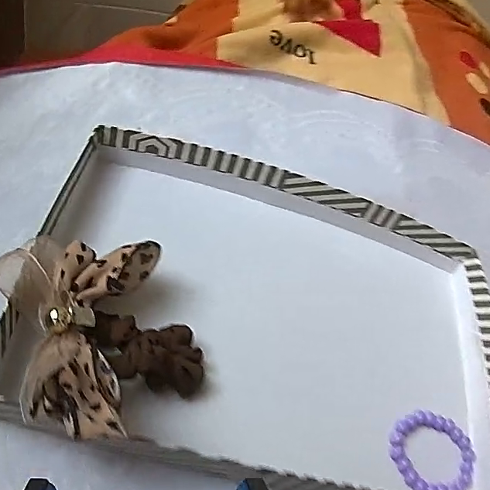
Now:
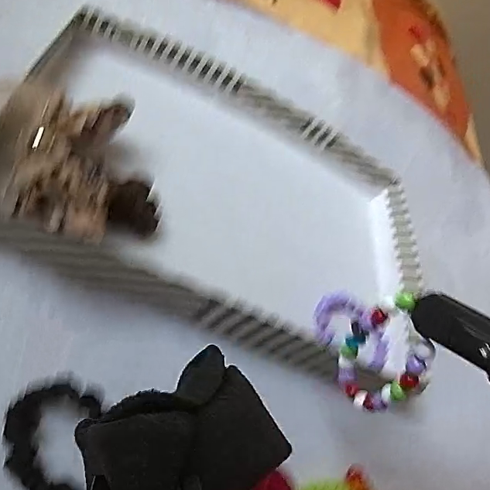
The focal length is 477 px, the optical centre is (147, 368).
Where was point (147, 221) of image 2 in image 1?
[191, 379]
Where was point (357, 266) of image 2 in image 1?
[437, 365]
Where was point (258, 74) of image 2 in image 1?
[304, 160]
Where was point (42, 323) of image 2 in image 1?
out of view
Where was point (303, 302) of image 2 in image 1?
[375, 431]
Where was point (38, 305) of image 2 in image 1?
out of view
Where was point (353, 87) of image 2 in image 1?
[411, 146]
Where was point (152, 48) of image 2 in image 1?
[182, 156]
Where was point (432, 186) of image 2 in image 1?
out of view
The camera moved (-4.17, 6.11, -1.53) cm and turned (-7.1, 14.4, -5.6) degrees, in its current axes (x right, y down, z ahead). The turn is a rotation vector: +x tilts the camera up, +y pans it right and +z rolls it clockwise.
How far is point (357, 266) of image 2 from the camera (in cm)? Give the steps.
Match in image 1: (437, 365)
Lens distortion: too large to triangulate
Depth by eye ≈ 36.9 cm
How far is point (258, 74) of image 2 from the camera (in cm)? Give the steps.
Match in image 1: (304, 160)
Lens distortion: too large to triangulate
Depth by eye ≈ 38.0 cm
